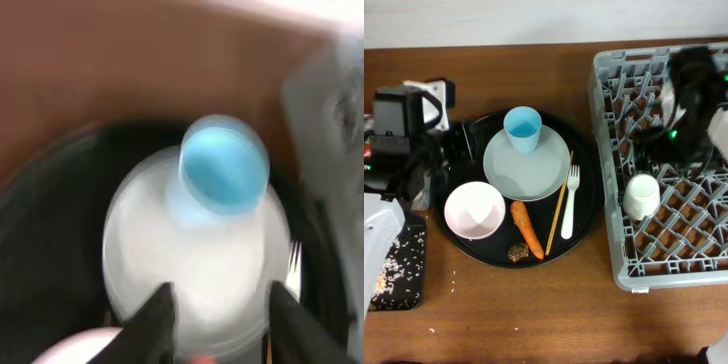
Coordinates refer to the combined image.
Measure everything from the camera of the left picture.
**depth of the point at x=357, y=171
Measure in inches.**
about 12.8 inches

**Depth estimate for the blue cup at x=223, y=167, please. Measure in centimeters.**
about 27.7 centimeters

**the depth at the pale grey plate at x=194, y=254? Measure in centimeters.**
about 32.5 centimeters

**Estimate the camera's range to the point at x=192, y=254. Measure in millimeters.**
about 324 millimeters

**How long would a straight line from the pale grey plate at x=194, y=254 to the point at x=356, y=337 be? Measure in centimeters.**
about 19.9 centimeters

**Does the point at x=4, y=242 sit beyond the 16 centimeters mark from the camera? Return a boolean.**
true

